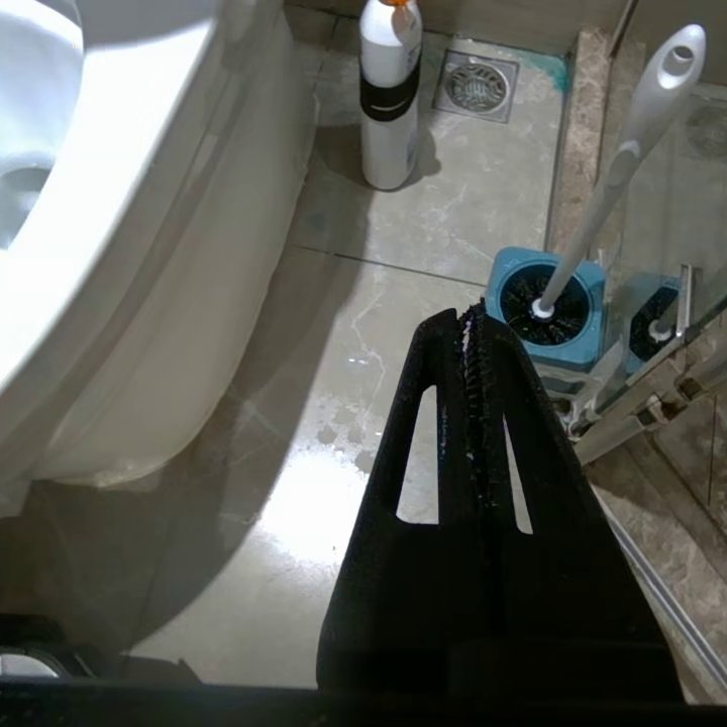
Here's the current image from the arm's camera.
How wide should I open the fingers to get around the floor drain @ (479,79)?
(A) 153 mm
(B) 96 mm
(B) 96 mm
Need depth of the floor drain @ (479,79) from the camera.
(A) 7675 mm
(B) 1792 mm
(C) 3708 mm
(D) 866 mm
(D) 866 mm
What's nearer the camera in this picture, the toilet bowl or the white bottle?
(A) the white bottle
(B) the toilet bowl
(B) the toilet bowl
